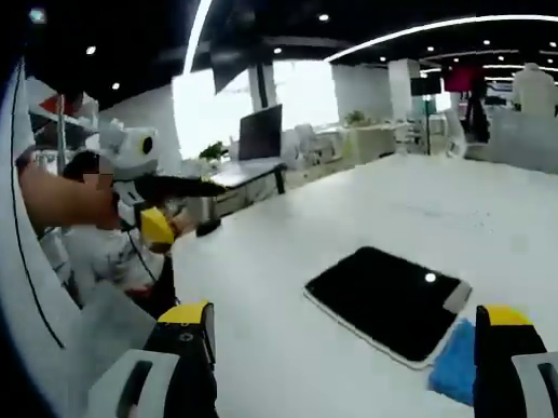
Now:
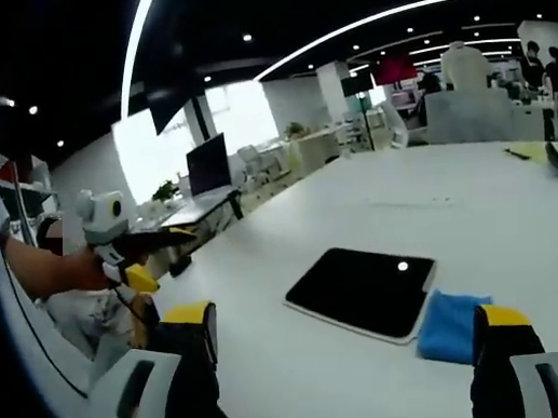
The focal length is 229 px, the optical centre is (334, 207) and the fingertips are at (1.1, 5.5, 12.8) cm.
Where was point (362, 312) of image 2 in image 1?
[381, 323]
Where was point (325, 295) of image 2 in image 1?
[347, 295]
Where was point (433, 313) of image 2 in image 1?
[456, 343]
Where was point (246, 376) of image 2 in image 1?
[252, 365]
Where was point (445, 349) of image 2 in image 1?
[458, 385]
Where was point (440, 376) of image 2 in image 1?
[449, 415]
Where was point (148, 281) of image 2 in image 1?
[163, 229]
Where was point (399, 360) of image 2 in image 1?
[410, 387]
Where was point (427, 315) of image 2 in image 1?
[449, 344]
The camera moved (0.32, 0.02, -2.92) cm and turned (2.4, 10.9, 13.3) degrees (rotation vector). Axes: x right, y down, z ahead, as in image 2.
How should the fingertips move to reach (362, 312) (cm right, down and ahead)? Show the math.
Same point in image 1: (381, 323)
Lens distortion: too large to triangulate
Depth ≈ 30.6 cm
Right of the camera ≈ 4.0 cm
Down from the camera ≈ 15.4 cm
From the fingertips = (right, down, depth) − fingertips = (4.0, 15.4, 30.6) − (1.1, 5.5, 12.8) = (2.9, 9.9, 17.8) cm
Between the fingers? no
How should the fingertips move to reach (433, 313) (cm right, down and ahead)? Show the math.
Same point in image 1: (456, 343)
Lens distortion: too large to triangulate
Depth ≈ 24.5 cm
Right of the camera ≈ 12.4 cm
Down from the camera ≈ 13.4 cm
From the fingertips = (right, down, depth) − fingertips = (12.4, 13.4, 24.5) − (1.1, 5.5, 12.8) = (11.3, 7.9, 11.7) cm
Between the fingers? no
